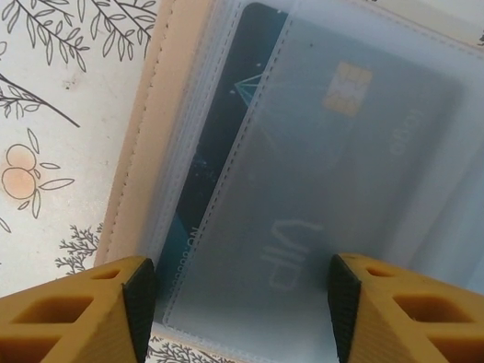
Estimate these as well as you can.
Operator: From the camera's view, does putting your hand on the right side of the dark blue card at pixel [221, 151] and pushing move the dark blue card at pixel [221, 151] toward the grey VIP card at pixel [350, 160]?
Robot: no
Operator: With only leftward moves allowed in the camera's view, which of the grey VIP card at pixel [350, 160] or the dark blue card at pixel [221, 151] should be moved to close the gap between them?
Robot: the grey VIP card
